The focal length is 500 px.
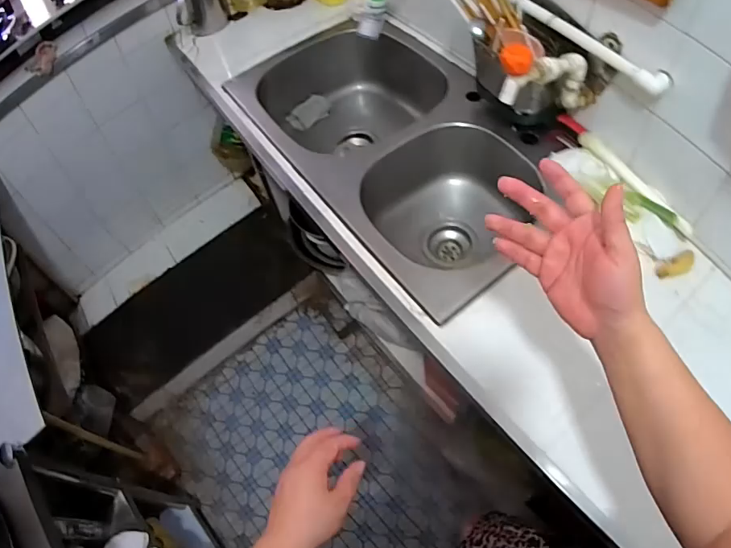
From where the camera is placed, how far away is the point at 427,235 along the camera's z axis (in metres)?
0.974

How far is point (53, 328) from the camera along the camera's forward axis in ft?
4.550

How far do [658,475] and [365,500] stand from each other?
112.8cm

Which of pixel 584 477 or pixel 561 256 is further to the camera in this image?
pixel 584 477

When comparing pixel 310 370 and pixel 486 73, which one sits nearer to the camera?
pixel 486 73

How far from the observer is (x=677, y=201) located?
0.699 m

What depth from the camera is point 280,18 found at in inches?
45.03

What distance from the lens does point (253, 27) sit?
1.154 m

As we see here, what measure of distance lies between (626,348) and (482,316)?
360 mm

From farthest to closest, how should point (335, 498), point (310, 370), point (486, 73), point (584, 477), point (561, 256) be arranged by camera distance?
point (310, 370), point (486, 73), point (584, 477), point (335, 498), point (561, 256)

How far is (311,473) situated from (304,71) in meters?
0.963

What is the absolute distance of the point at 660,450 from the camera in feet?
0.996

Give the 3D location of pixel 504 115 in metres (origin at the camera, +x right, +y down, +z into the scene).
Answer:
(0.246, -0.292, 0.850)

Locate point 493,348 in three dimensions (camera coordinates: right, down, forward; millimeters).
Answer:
(176, 104, 670)

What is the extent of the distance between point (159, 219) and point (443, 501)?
130.0 cm

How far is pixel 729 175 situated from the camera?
0.571 meters

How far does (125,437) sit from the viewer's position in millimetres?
1372

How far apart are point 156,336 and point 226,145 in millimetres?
664

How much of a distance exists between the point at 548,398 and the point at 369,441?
0.833 m

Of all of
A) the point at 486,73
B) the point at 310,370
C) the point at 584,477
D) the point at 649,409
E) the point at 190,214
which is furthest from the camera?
the point at 190,214

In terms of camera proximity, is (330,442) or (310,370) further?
(310,370)

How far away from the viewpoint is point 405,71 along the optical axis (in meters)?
1.096

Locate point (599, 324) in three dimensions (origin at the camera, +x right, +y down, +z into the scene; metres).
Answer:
(0.180, 0.039, 0.354)
